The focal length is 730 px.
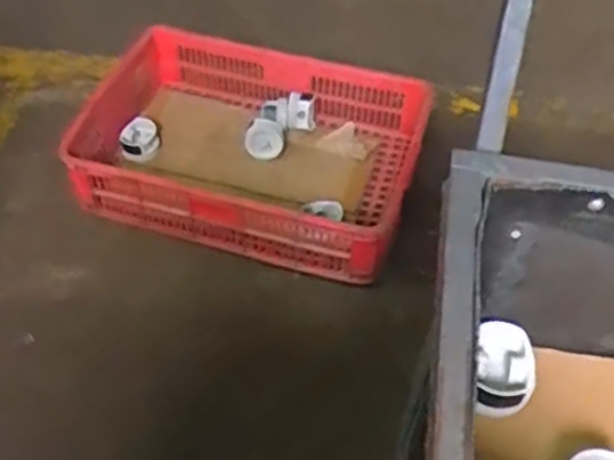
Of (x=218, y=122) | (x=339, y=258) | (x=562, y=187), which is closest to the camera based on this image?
(x=562, y=187)

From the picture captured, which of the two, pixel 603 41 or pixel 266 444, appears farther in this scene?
pixel 603 41

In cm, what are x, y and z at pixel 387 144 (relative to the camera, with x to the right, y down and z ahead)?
(16.4, -17.5, 150.9)

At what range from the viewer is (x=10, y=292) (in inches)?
50.33

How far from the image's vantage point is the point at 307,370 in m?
1.364

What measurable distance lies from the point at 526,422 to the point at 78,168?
92.5 cm

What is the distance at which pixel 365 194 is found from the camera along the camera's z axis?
1.433m

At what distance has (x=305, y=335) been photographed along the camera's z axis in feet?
4.436

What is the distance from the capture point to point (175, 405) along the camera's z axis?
4.426 ft

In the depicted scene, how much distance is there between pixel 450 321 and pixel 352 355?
889 mm

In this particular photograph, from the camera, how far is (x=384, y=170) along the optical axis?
148.3 cm

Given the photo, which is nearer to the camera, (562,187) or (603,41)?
(562,187)

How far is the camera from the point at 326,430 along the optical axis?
1382 mm

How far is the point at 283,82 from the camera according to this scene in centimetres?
150.6

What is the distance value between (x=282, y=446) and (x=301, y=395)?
0.103 meters

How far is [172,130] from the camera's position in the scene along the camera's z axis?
5.039ft

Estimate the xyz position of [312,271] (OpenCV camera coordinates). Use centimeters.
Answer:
(0.9, 7.3, 131.1)

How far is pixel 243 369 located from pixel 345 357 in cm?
19.0

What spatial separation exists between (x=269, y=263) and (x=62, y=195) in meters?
0.419

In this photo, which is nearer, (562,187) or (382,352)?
(562,187)

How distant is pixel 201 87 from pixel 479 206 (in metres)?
1.176

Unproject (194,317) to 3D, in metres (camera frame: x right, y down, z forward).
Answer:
(-0.210, 0.164, 1.369)

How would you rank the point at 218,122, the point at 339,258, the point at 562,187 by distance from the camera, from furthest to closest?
the point at 218,122, the point at 339,258, the point at 562,187
